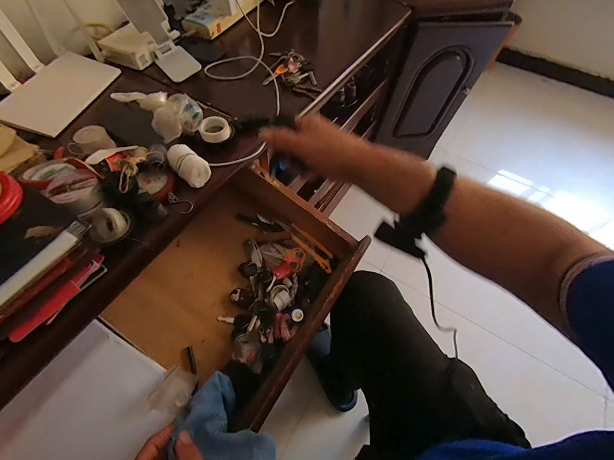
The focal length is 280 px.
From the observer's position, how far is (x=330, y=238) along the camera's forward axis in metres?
0.58

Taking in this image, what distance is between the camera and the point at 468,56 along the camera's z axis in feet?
3.13

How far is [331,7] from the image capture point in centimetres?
123.0

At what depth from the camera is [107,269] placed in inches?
13.95

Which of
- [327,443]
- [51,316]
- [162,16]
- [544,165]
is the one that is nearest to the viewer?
[51,316]

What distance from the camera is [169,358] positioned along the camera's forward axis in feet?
1.56

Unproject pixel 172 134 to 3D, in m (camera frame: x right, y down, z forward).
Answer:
(-0.202, -0.143, 0.415)

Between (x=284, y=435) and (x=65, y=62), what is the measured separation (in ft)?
3.53

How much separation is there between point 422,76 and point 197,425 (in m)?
1.21

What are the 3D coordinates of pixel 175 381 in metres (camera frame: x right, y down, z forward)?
(-0.216, 0.249, 0.458)

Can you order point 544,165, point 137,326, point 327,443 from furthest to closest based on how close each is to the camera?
point 544,165 → point 327,443 → point 137,326

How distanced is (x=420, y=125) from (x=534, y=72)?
133.2cm

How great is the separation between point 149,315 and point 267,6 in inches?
33.70

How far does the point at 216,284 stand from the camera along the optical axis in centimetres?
53.9

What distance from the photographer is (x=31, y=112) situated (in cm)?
52.7

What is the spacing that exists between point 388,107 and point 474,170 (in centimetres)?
71.5

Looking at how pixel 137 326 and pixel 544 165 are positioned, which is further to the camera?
pixel 544 165

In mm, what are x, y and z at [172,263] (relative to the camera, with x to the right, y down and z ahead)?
(-255, 64, 526)

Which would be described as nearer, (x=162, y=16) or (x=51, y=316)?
(x=51, y=316)

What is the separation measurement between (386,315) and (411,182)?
316 mm

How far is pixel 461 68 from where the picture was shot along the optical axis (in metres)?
1.00

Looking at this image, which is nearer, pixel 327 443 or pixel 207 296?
pixel 207 296

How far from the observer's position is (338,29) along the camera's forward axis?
4.244ft
